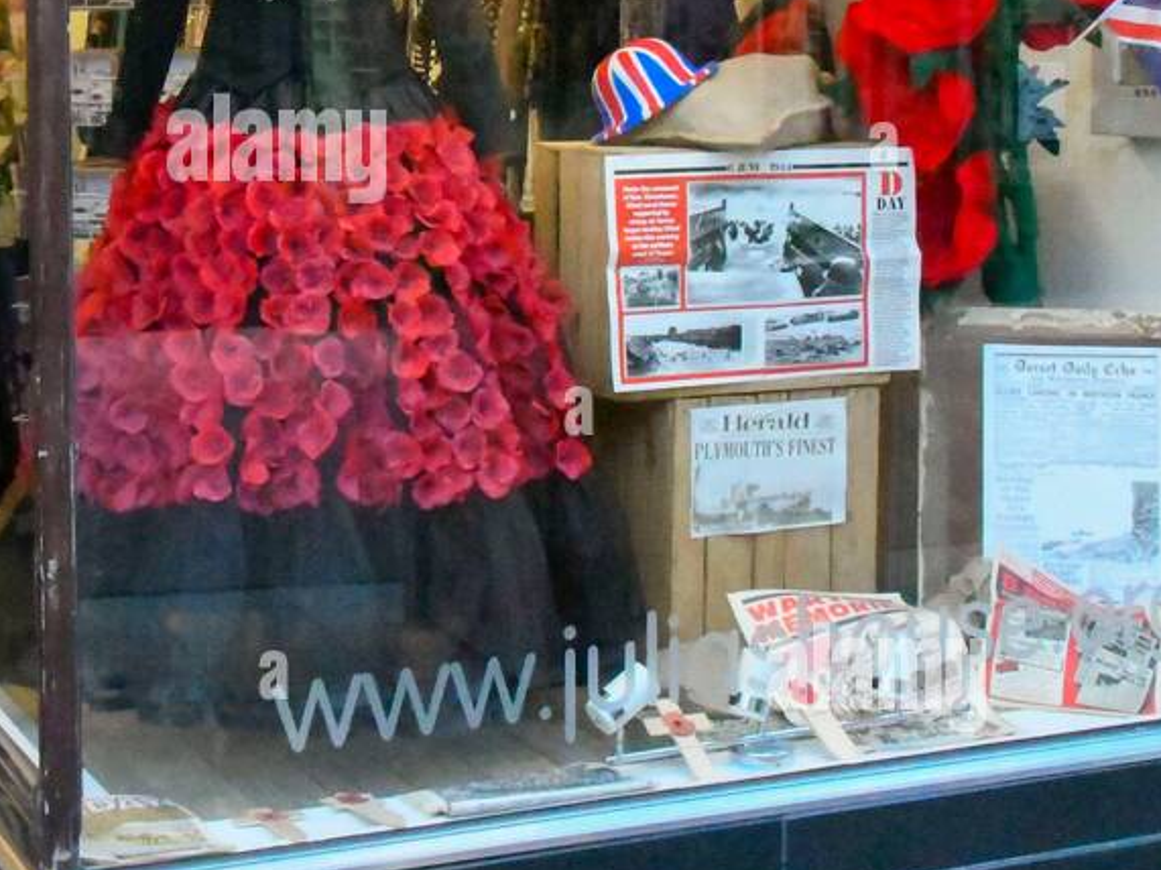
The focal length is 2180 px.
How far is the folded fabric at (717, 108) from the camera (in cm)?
349.4
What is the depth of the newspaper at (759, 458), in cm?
334.2
